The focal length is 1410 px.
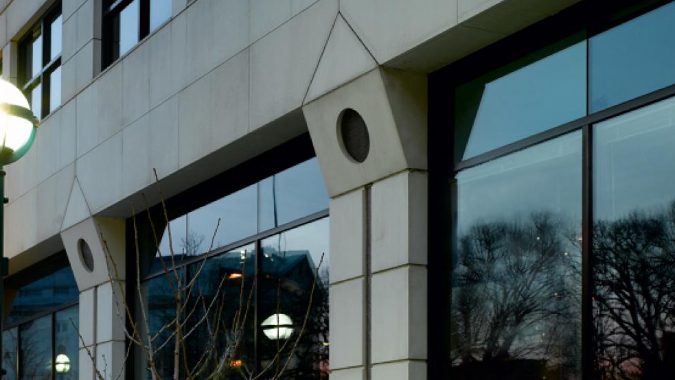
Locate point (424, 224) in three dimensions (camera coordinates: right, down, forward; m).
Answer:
(0.78, 0.31, 12.81)

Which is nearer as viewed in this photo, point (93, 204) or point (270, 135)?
point (270, 135)

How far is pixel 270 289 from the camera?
16072mm

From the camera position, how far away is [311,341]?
49.3ft

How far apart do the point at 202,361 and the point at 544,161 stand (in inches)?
142

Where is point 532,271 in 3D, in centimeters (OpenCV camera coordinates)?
(159, 67, 1171)

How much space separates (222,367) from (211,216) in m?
8.28

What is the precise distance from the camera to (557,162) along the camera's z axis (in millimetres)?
11542

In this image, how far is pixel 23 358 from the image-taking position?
982 inches

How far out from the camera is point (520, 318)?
1180 centimetres

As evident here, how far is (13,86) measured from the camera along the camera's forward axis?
30.5 feet

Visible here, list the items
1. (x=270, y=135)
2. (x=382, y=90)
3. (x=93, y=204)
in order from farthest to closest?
(x=93, y=204)
(x=270, y=135)
(x=382, y=90)

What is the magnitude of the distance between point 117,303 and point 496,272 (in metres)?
8.37

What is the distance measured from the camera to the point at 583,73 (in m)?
11.3

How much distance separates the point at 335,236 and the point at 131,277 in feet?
21.0

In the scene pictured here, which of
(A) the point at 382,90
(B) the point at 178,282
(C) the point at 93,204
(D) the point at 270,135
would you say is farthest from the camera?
(C) the point at 93,204

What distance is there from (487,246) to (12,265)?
47.2ft

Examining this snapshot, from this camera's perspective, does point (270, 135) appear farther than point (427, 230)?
Yes

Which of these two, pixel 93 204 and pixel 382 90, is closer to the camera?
pixel 382 90

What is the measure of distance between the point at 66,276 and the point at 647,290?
14.2 meters

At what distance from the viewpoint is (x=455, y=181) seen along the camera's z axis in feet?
41.9

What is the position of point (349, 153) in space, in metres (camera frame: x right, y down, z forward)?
(0.12, -0.35, 13.64)

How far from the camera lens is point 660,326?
1032 centimetres
